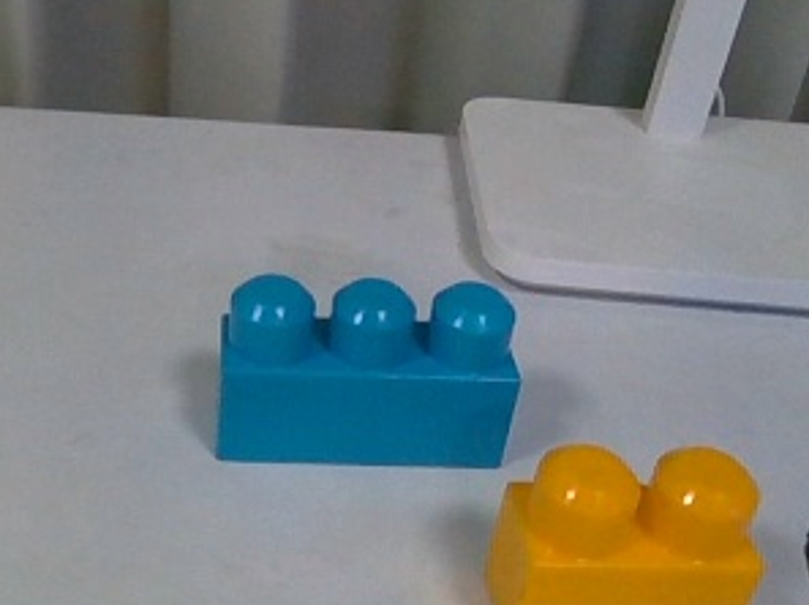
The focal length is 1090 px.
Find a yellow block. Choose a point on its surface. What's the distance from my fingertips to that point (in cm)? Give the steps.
Where the fingertips would meet: pixel (359, 505), depth ≈ 10.2 cm
Yellow block: pixel (606, 565), depth ≈ 28.3 cm
Ahead = object depth − fingertip depth = 28.3 − 10.2 = 18.1 cm
Right of the fingertips ≈ 8.3 cm
Down from the fingertips ≈ 4.9 cm
Distance = √(ahead² + right² + down²) = √(18.1² + 8.3² + 4.9²) = 20.5 cm
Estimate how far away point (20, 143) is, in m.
0.555
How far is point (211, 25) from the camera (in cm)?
62.3
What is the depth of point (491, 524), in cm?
34.4
